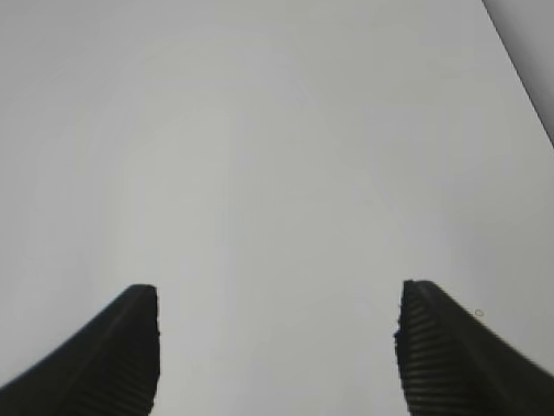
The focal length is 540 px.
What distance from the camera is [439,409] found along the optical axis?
97 millimetres

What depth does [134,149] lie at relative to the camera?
0.453 m

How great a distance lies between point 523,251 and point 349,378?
177 millimetres

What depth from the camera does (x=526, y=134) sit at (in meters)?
0.496

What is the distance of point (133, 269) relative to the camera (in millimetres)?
386

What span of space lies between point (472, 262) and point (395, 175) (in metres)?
0.097

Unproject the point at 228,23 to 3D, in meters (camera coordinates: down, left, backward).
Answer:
(-0.193, 0.050, -0.566)

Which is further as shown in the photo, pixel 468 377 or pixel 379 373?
pixel 379 373

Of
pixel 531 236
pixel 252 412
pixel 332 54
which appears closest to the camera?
pixel 252 412

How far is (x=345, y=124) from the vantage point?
19.20 inches

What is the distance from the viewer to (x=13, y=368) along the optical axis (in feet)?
1.116

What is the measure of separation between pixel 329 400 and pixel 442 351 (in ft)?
0.867

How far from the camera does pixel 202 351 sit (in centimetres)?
35.4

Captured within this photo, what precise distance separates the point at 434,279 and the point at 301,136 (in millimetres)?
170

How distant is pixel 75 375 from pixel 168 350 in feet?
0.928

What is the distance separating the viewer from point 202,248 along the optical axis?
400 mm

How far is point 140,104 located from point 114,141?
48 millimetres

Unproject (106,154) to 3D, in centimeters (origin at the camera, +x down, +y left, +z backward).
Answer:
(-4.4, 14.0, -44.8)

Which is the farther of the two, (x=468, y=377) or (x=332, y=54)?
(x=332, y=54)

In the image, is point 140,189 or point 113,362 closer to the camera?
point 113,362

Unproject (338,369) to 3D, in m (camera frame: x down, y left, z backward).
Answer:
(0.106, -0.040, -0.353)

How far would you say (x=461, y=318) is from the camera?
0.098 meters

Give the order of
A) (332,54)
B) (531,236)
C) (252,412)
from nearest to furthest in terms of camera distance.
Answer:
(252,412)
(531,236)
(332,54)
